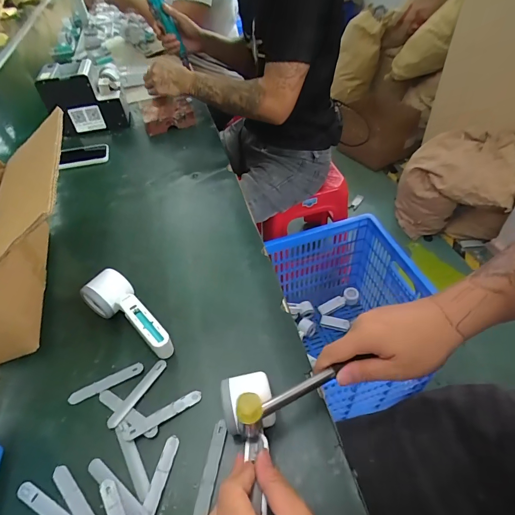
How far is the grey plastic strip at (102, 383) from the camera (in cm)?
44.2
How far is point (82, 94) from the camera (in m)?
0.839
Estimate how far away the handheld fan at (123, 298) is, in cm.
48.0
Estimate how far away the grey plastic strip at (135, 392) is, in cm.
44.2
